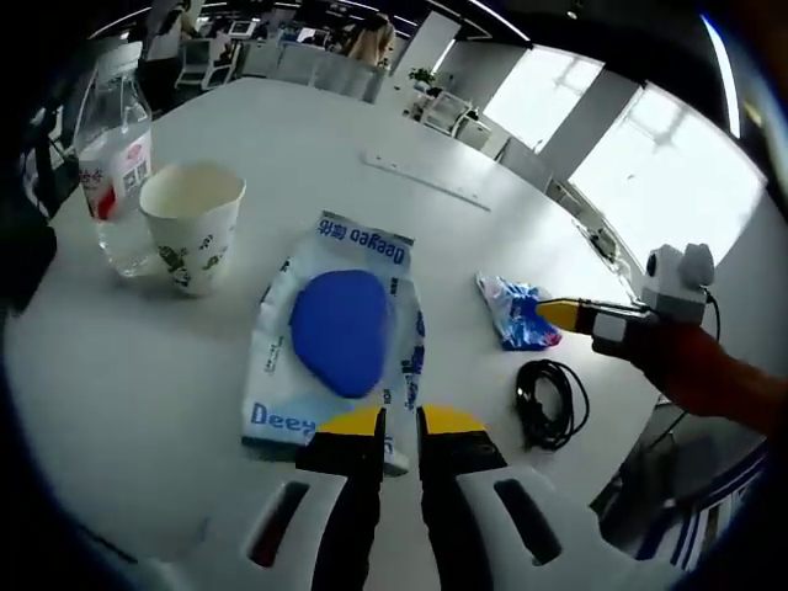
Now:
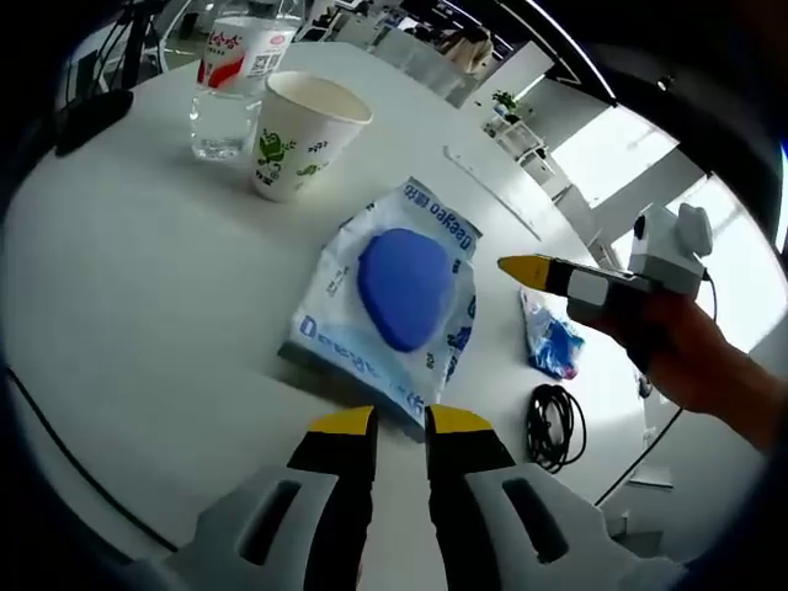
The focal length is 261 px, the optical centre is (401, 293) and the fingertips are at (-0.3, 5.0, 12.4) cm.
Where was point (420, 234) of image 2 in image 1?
[345, 270]
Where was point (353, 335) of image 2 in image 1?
[303, 403]
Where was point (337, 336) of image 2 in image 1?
[288, 410]
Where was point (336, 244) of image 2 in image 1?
[262, 320]
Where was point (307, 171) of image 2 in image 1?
[211, 263]
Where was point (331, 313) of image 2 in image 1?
[276, 390]
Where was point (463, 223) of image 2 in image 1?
[390, 238]
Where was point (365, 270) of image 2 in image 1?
[297, 334]
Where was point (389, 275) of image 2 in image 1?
[322, 329]
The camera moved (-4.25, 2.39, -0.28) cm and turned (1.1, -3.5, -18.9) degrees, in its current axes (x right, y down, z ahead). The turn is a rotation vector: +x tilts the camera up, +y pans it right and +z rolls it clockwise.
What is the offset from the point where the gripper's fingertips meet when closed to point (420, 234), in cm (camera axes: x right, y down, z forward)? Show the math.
Same point in image 1: (345, 270)
Lens distortion: small
Without the rotation = (345, 270) rotated by (-1.1, 3.5, 18.9) degrees = (371, 261)
Disparity in x = 371 − 420 = -49 px
Pixels from centre = 371 − 401 = -30 px
Depth = (focal length × move right − pixels from centre × move ahead) ÷ disparity = (261 × (-4.25) − (-30) × (-0.28)) ÷ (-49) = (-1109.25 − 8.4) ÷ (-49) = -1117.65 ÷ (-49) = 22.8 cm
Right of the camera = (x − centre x) × depth ÷ focal length = (420 − 401) × 22.8 ÷ 261 = 1.7 cm
Down from the camera = (y − centre y) × depth ÷ focal length = (234 − 293) × 22.8 ÷ 261 = -5.2 cm
From the fingertips = (right, down, depth) − fingertips = (1.7, -5.2, 22.8) − (-0.3, 5.0, 12.4) = (2.0, -10.2, 10.4) cm
Would closing now pinch that exact spot? no
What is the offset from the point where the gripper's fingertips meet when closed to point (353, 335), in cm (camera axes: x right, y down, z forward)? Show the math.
Same point in image 1: (303, 403)
Lens distortion: too large to triangulate
Depth by eye ≈ 14.9 cm
Right of the camera = (x − centre x) × depth ÷ focal length = (353 − 401) × 14.9 ÷ 261 = -2.7 cm
Down from the camera = (y − centre y) × depth ÷ focal length = (335 − 293) × 14.9 ÷ 261 = 2.4 cm
From the fingertips = (right, down, depth) − fingertips = (-2.7, 2.4, 14.9) − (-0.3, 5.0, 12.4) = (-2.4, -2.6, 2.5) cm
Would closing now pinch that exact spot? no
